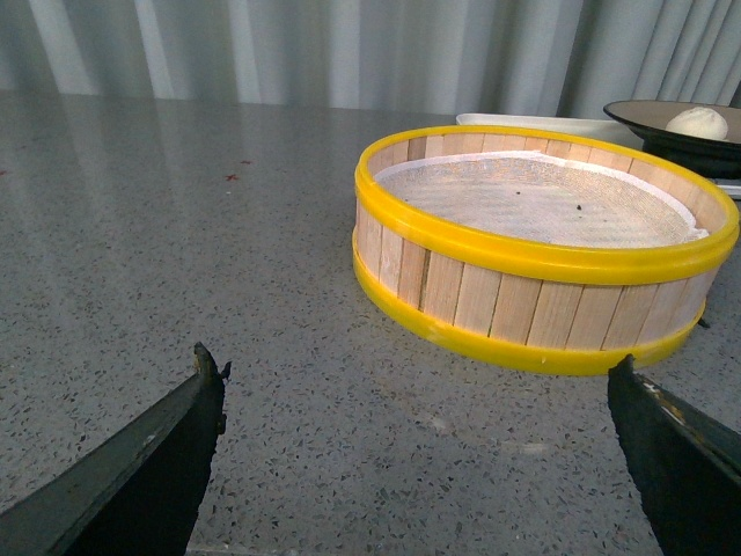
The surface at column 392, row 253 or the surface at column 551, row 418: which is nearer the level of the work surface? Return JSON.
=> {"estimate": "surface at column 551, row 418"}
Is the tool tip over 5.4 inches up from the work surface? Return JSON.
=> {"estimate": false}
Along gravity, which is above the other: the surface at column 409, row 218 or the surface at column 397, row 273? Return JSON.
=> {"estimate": "surface at column 409, row 218"}
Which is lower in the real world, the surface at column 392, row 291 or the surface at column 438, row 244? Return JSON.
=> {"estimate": "surface at column 392, row 291"}
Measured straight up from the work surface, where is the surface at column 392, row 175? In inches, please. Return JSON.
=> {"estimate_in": 1.7}
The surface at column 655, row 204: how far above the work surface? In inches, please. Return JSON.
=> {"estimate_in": 1.6}
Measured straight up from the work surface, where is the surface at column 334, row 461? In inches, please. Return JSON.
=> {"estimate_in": 0.0}
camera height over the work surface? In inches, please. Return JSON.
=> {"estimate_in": 6.0}
